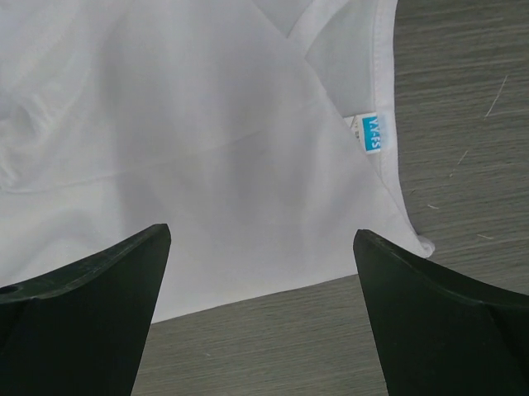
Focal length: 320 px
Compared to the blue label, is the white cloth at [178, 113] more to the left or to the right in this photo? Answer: left
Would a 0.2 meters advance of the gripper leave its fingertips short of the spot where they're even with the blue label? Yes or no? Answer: no
